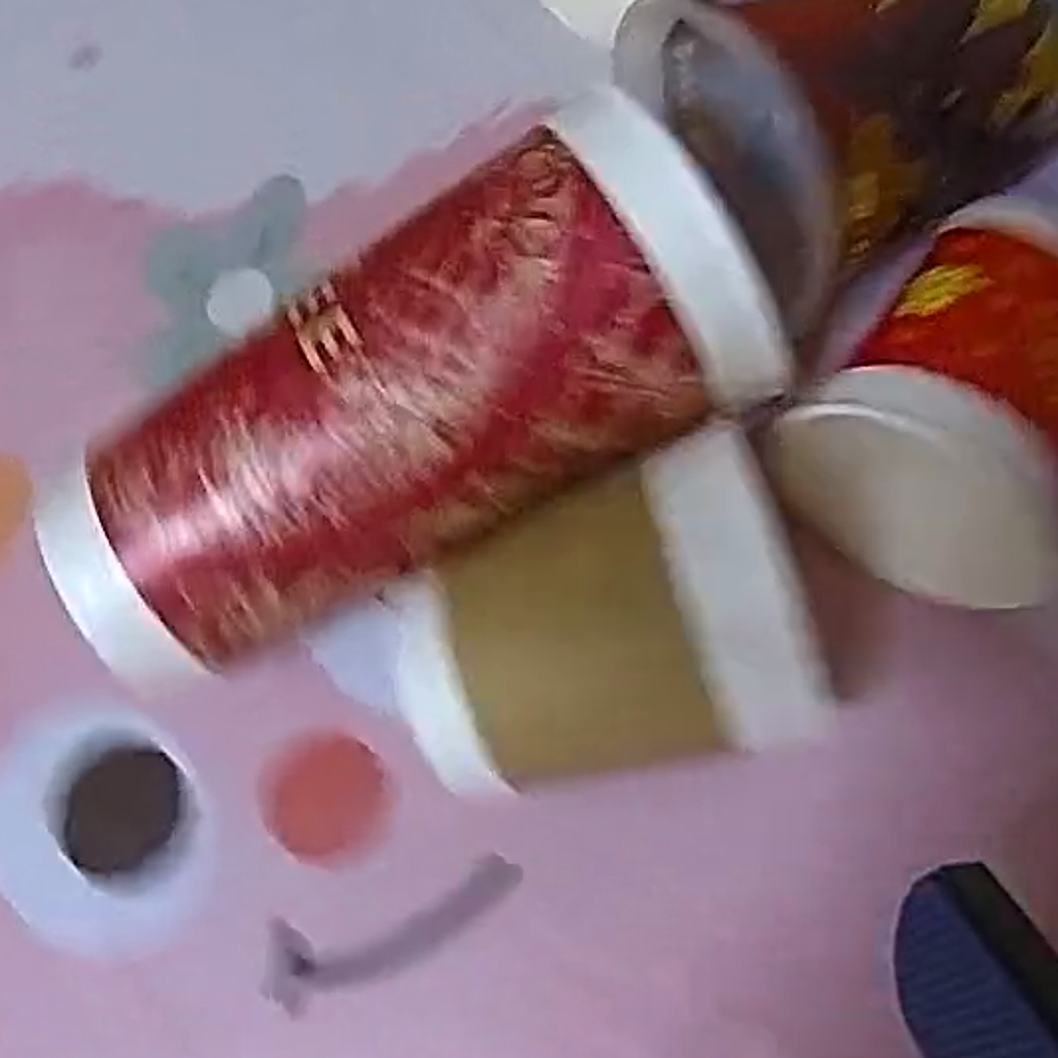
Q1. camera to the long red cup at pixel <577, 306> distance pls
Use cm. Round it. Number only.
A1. 31

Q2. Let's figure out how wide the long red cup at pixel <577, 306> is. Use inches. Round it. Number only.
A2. 3

